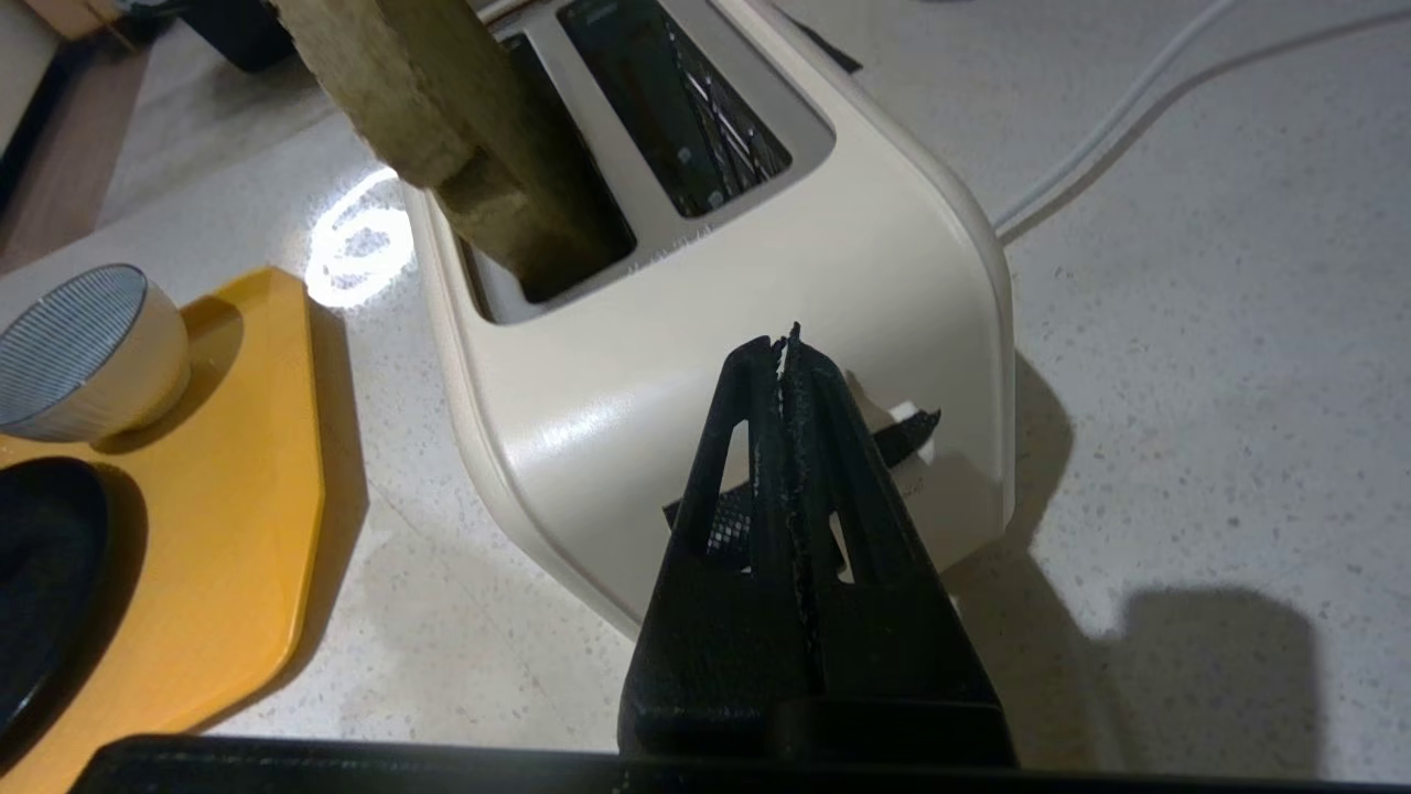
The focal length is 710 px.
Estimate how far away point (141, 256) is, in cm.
56.9
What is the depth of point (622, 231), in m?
0.184
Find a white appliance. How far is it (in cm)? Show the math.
Pixel: (835, 238)
Edges: (439, 345), (991, 228)
Span in pixels = √((991 - 439)² + (345 - 228)²) = 564 px
Real span ≈ 12.7 cm
Distance = focal length × real span / span in pixels = 710 × 12.7 / 564 = 16.0 cm
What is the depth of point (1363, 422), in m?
0.255
